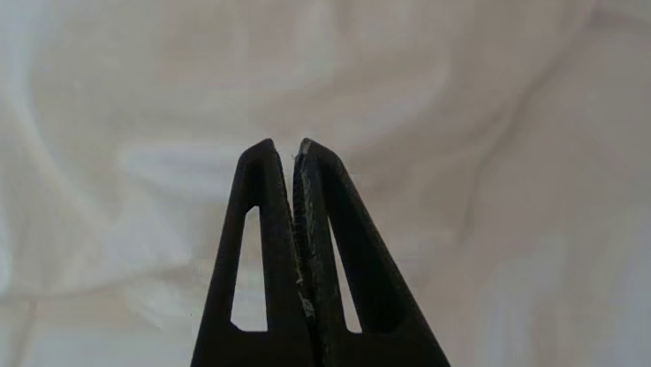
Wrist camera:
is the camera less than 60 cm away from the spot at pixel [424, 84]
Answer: Yep
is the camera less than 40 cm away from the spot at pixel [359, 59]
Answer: Yep
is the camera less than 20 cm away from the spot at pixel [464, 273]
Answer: Nope
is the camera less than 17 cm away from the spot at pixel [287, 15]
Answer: Nope
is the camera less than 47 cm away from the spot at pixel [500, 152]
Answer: Yep
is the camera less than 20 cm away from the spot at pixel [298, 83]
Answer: Nope
